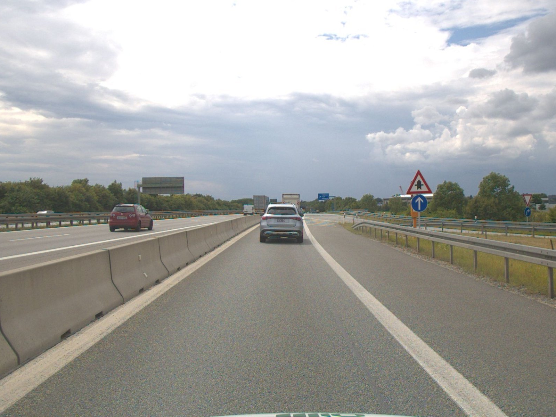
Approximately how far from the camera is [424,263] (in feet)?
50.9

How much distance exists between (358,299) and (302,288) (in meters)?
1.56

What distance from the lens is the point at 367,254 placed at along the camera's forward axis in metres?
18.4

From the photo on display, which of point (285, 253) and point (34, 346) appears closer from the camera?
point (34, 346)

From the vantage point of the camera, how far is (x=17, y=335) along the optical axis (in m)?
5.59

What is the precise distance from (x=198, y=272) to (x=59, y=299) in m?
6.26

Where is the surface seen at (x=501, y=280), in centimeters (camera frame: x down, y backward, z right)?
(150, -1205, 484)

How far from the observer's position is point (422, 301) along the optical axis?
9.09 meters

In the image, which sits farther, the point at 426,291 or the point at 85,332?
the point at 426,291

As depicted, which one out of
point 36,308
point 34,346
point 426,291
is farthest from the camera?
point 426,291

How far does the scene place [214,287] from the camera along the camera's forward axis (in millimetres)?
10640

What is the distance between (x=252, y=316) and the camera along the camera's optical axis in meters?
7.73

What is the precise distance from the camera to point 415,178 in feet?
81.5

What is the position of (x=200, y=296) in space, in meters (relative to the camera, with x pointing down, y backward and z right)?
(1.42, -9.50, -1.31)

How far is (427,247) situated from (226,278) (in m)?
11.3

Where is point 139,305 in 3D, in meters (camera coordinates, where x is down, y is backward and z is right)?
(1.41, -8.59, -2.10)

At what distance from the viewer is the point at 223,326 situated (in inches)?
284

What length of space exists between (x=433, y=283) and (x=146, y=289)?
5.67 m

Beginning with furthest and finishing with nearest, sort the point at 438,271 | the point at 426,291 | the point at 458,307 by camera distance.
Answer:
the point at 438,271 → the point at 426,291 → the point at 458,307

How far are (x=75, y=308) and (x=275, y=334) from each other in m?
2.55

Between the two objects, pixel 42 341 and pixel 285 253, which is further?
pixel 285 253

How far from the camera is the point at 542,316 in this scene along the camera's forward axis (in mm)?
7926

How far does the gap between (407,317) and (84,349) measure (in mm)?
4194
